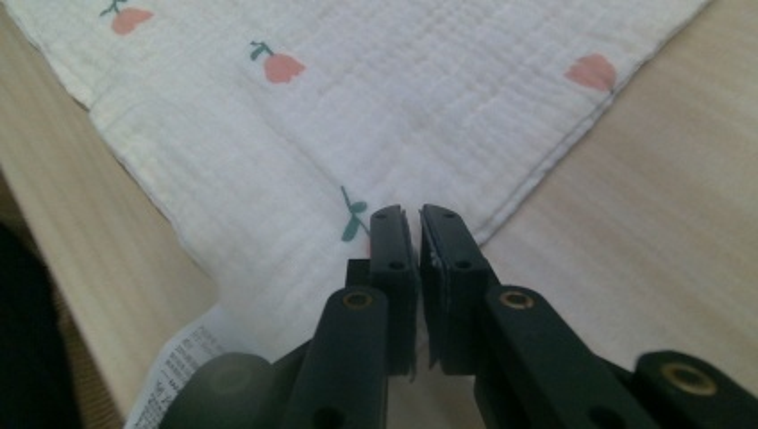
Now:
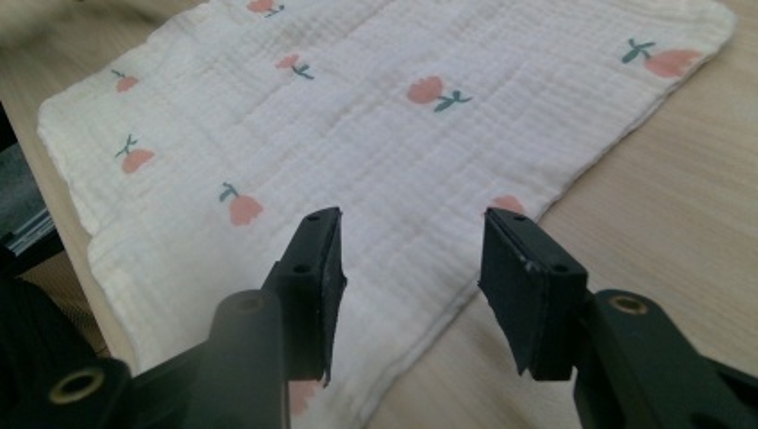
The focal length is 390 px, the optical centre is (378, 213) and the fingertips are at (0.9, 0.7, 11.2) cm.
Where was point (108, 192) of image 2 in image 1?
[98, 55]
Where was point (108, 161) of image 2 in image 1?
[91, 21]
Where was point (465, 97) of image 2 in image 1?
out of view
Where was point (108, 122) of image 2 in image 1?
out of view
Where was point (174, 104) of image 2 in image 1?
out of view
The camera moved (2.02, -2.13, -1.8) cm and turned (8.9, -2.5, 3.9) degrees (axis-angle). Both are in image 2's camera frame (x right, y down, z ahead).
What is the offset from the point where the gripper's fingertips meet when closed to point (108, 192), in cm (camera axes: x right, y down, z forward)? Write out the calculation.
Match in image 1: (98, 55)
Lens distortion: small
With the camera's turn undone = (98, 55) rotated by (-8.9, 2.5, -3.9) degrees = (127, 142)
Parallax in y = 142 - 192 = -50 px
Pixels from centre = 142 - 213 = -71 px
Depth = (focal length * move down - pixels from centre * move ahead) / parallax = (390 * (-2.13) - (-71) * (-1.8)) / (-50) = (-830.7 - 127.8) / (-50) = -958.5 / (-50) = 19.2 cm
Right of the camera = (x - centre x) * depth / focal length = (108 - 378) * 19.2 / 390 = -13.3 cm
Down from the camera = (y - centre y) * depth / focal length = (192 - 213) * 19.2 / 390 = -1.0 cm
Offset = (right, down, depth) - fingertips = (-13.3, -1.0, 19.2) - (0.9, 0.7, 11.2) = (-14.2, -1.7, 8.0) cm
Would closing now pinch that exact spot? no
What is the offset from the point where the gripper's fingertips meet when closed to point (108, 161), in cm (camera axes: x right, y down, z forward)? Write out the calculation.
Match in image 1: (91, 21)
Lens distortion: small
With the camera's turn undone = (91, 21) rotated by (-8.9, 2.5, -3.9) degrees = (122, 113)
Parallax in y = 113 - 161 = -48 px
Pixels from centre = 113 - 213 = -100 px
Depth = (focal length * move down - pixels from centre * move ahead) / parallax = (390 * (-2.13) - (-100) * (-1.8)) / (-48) = (-830.7 - 180) / (-48) = -1010.7 / (-48) = 21.1 cm
Right of the camera ~ -14.8 cm
Down from the camera ~ -2.8 cm
Offset = (right, down, depth) - fingertips = (-14.8, -2.8, 21.1) - (0.9, 0.7, 11.2) = (-15.7, -3.5, 9.9) cm
Would closing now pinch that exact spot? no
